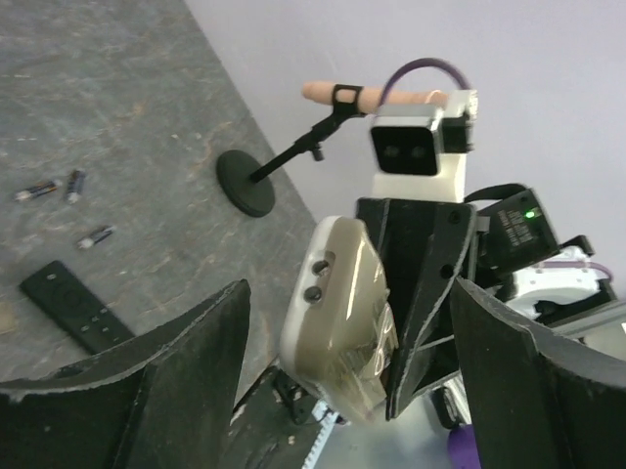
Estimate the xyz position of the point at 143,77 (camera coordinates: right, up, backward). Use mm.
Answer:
(-232, 217, -605)

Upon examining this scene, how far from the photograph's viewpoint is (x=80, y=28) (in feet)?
1.80

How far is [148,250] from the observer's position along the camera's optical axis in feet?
1.58

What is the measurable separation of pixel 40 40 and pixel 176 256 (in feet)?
0.92

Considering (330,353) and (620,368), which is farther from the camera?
(330,353)

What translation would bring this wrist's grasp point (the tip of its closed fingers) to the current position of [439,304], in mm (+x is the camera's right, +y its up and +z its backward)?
(54, -17, -69)

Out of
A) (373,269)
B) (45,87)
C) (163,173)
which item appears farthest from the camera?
(163,173)

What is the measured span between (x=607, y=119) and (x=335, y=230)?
729 mm

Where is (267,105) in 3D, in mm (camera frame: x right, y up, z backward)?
(-86, 254, -837)

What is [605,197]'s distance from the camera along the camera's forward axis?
26.98 inches

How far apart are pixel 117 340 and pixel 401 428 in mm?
542

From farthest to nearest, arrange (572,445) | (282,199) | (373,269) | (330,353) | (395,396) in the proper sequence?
(282,199) > (395,396) > (373,269) > (330,353) > (572,445)

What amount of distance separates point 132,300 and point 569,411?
17.31 inches

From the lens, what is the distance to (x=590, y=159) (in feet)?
2.22

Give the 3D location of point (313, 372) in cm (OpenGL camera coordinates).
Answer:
(0.0, -4.0, -12.2)

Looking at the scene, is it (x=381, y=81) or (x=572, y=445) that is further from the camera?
(x=381, y=81)

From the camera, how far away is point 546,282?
42.9 centimetres

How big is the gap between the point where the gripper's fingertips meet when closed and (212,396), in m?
0.06

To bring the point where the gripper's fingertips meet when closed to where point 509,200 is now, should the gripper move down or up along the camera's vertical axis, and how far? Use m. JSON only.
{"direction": "up", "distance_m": 0.045}

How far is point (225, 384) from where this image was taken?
122 millimetres

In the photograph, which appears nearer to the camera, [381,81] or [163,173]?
[163,173]

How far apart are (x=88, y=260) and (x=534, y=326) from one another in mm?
422

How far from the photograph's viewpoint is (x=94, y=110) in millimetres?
510

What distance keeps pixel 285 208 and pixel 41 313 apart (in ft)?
1.43

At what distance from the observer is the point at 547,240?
0.29 meters

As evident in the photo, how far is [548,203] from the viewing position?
28.45 inches

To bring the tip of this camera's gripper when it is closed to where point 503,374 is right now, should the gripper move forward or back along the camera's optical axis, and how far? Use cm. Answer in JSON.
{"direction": "back", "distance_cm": 5.5}
